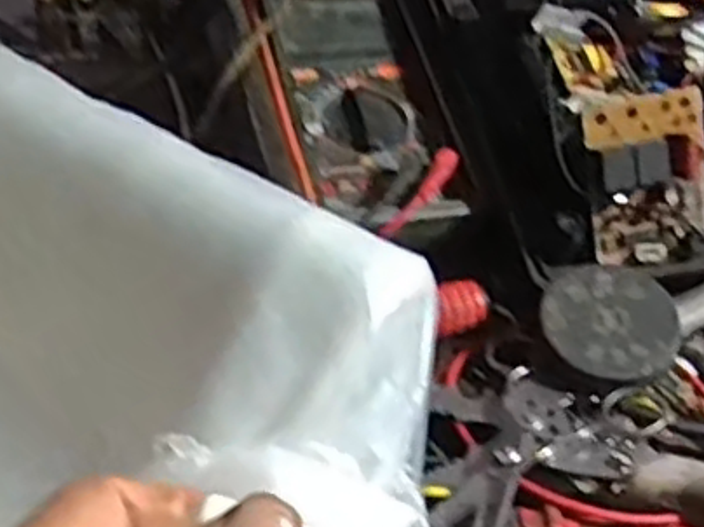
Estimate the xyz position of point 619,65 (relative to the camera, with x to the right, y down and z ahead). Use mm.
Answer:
(130, -96, 484)

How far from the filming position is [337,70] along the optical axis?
537 mm

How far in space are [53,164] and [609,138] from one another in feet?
0.812

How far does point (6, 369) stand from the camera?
0.345 meters

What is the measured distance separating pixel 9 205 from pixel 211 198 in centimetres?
7.6

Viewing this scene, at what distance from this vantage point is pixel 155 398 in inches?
12.46

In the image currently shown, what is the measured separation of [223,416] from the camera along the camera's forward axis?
0.306 meters

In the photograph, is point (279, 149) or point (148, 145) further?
point (279, 149)

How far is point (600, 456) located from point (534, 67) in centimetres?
20.6

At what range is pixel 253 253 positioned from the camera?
312 mm

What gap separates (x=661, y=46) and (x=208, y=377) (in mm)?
312

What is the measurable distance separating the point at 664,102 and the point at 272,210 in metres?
0.233

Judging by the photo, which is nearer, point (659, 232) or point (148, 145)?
point (148, 145)

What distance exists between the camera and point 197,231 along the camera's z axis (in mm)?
319

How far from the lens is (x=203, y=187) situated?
0.325 m

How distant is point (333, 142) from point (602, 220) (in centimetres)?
13.9

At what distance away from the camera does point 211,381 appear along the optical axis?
0.310 m

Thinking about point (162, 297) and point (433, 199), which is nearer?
point (162, 297)

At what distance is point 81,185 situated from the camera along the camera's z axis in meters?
0.338

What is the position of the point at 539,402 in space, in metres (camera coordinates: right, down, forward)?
(0.076, 0.056, 0.399)

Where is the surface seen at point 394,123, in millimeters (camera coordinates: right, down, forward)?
(23, -72, 520)
